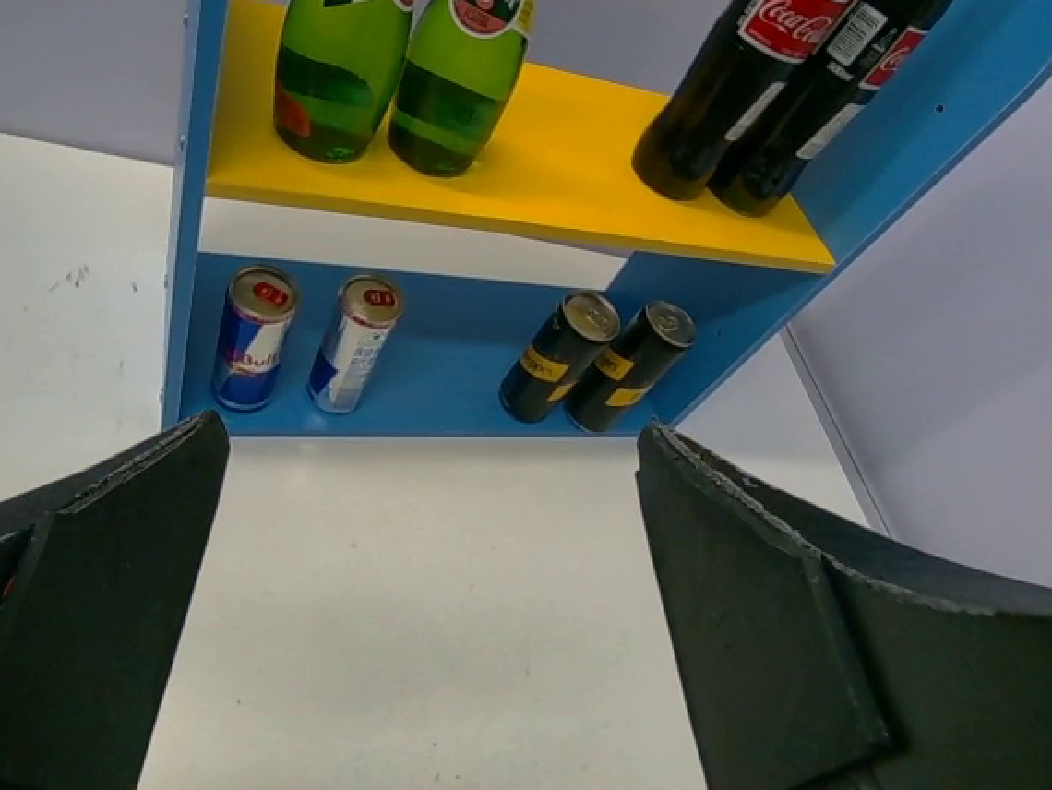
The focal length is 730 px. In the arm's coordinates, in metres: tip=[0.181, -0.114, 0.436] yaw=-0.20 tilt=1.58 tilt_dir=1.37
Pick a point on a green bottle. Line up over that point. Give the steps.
Green bottle: pixel (347, 19)
Spot straight below the gripper: (200, 777)
Offset right in the picture ≈ -0.033 m, after correcting for the viewing angle (in raw pixels, the point is right of the landing spot)
Offset up in the picture ≈ 0.278 m
Picture right, in the arm's axes = (cos(yaw), sin(yaw)) = (cos(-0.20), sin(-0.20)) = (0.980, -0.199)
Picture up, in the arm's axes = (-sin(yaw), cos(yaw)) = (0.199, 0.980)
Move = offset right × picture right + offset up × picture up = -0.033 × (0.980, -0.199) + 0.278 × (0.199, 0.980) = (0.023, 0.279) m
Target = tip + move = (0.181, -0.114) + (0.023, 0.279) = (0.204, 0.165) m
Distance to move = √(0.023² + 0.279²) = 0.280 m
Lined up to begin with (within 0.02 m)? 0.280 ≥ 0.02, so no
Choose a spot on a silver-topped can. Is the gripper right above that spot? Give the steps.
Silver-topped can: pixel (370, 314)
Spot straight below the gripper: (200, 777)
Offset right in the picture ≈ 0.043 m
Offset up in the picture ≈ 0.291 m
Picture right, in the arm's axes = (cos(yaw), sin(yaw)) = (cos(-0.20), sin(-0.20)) = (0.980, -0.199)
Picture up, in the arm's axes = (-sin(yaw), cos(yaw)) = (0.199, 0.980)
Move = offset right × picture right + offset up × picture up = 0.043 × (0.980, -0.199) + 0.291 × (0.199, 0.980) = (0.100, 0.277) m
Target = tip + move = (0.181, -0.114) + (0.100, 0.277) = (0.281, 0.163) m
Distance to move = √(0.100² + 0.277²) = 0.294 m
Lined up (within 0.02 m)? 0.294 ≥ 0.02, so no
